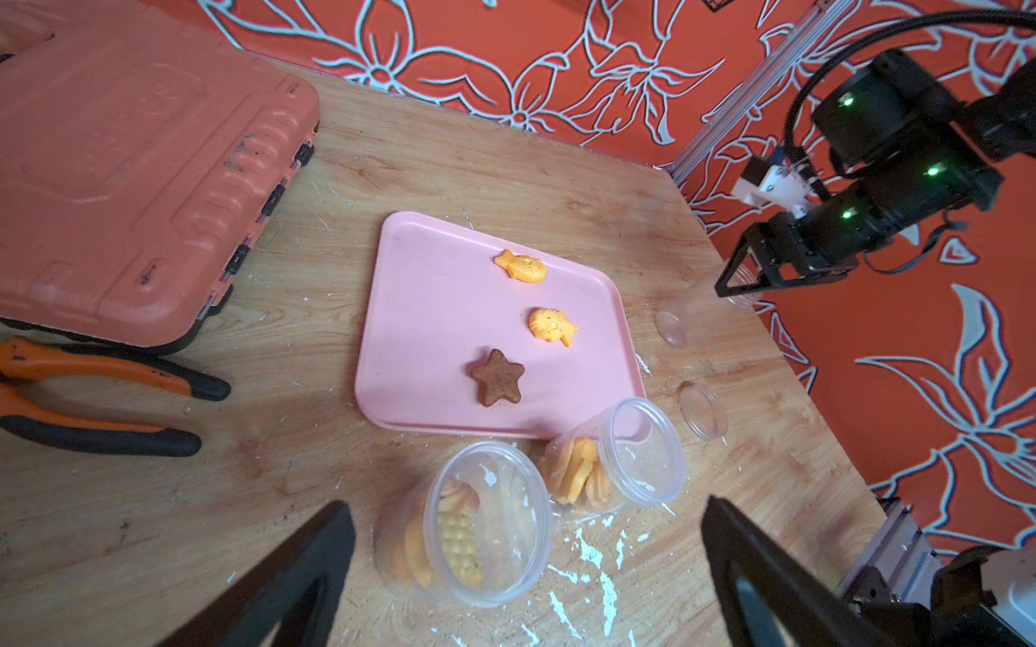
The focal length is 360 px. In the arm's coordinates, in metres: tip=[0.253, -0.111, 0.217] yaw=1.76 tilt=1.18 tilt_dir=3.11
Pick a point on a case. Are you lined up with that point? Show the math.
Case: at (159, 131)
Where the gripper would land if lowered vertically: (429, 556)
Error right in the picture ≈ -0.218 m
Error up in the picture ≈ 0.234 m
Picture right, in the arm's axes = (cos(yaw), sin(yaw)) = (cos(1.76), sin(1.76)) = (-0.188, 0.982)
Picture up, in the arm's axes = (-sin(yaw), cos(yaw)) = (-0.982, -0.188)
Move = error right × picture right + error up × picture up = -0.218 × (-0.188, 0.982) + 0.234 × (-0.982, -0.188) = (-0.189, -0.258) m
Target = tip + move = (0.253, -0.111) + (-0.189, -0.258) = (0.064, -0.369) m
Distance to move = √((-0.189)² + (-0.258)²) = 0.320 m
Lined up (within 0.02 m)? 0.320 ≥ 0.02, so no
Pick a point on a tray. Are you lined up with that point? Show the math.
Tray: at (448, 308)
Where the gripper would land if lowered vertically: (429, 556)
Error right in the picture ≈ 0.015 m
Error up in the picture ≈ 0.208 m
Picture right, in the arm's axes = (cos(yaw), sin(yaw)) = (cos(1.76), sin(1.76)) = (-0.188, 0.982)
Picture up, in the arm's axes = (-sin(yaw), cos(yaw)) = (-0.982, -0.188)
Move = error right × picture right + error up × picture up = 0.015 × (-0.188, 0.982) + 0.208 × (-0.982, -0.188) = (-0.207, -0.024) m
Target = tip + move = (0.253, -0.111) + (-0.207, -0.024) = (0.046, -0.135) m
Distance to move = √((-0.207)² + (-0.024)²) = 0.208 m
Lined up (within 0.02 m)? 0.208 ≥ 0.02, so no
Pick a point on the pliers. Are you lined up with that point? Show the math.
Pliers: at (142, 367)
Where the gripper would land if lowered vertically: (429, 556)
Error right in the picture ≈ -0.166 m
Error up in the picture ≈ 0.092 m
Picture right, in the arm's axes = (cos(yaw), sin(yaw)) = (cos(1.76), sin(1.76)) = (-0.188, 0.982)
Picture up, in the arm's axes = (-sin(yaw), cos(yaw)) = (-0.982, -0.188)
Move = error right × picture right + error up × picture up = -0.166 × (-0.188, 0.982) + 0.092 × (-0.982, -0.188) = (-0.059, -0.180) m
Target = tip + move = (0.253, -0.111) + (-0.059, -0.180) = (0.194, -0.291) m
Distance to move = √((-0.059)² + (-0.180)²) = 0.189 m
Lined up (within 0.02 m)? 0.189 ≥ 0.02, so no
